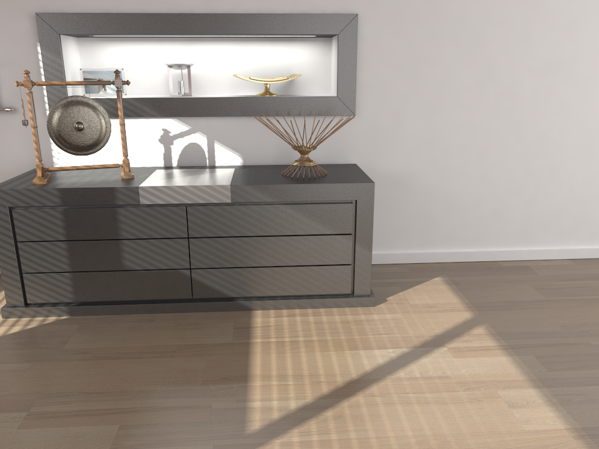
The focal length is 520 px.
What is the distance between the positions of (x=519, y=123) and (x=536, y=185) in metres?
0.38

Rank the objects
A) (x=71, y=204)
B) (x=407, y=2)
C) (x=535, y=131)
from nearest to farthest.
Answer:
(x=71, y=204) < (x=407, y=2) < (x=535, y=131)

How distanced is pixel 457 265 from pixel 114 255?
189 centimetres

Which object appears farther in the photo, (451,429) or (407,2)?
(407,2)

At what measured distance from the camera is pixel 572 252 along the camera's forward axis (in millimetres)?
3106

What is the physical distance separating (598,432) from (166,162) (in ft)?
7.44

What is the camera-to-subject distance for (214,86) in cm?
296

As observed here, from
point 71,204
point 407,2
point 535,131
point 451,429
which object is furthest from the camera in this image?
point 535,131

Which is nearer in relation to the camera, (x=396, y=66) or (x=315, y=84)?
(x=396, y=66)

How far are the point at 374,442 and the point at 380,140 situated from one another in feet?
5.63

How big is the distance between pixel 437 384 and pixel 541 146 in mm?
1698

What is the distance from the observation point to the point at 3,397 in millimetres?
1812

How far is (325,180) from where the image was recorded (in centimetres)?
238

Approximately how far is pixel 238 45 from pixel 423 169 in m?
1.25

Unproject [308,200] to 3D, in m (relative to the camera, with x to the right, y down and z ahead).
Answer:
(0.04, -0.11, 2.35)

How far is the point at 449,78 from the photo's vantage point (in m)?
2.79

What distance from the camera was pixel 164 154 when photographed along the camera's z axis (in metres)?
2.80

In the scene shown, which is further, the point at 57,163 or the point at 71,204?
the point at 57,163

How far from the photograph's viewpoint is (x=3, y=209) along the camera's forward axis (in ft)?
7.45

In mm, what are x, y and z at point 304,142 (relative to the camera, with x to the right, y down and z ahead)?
(27, -449, 2834)

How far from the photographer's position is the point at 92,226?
2.32 metres

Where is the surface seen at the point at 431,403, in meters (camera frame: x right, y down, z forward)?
(0.45, 0.61, 1.78)

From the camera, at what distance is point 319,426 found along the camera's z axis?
1.66 meters
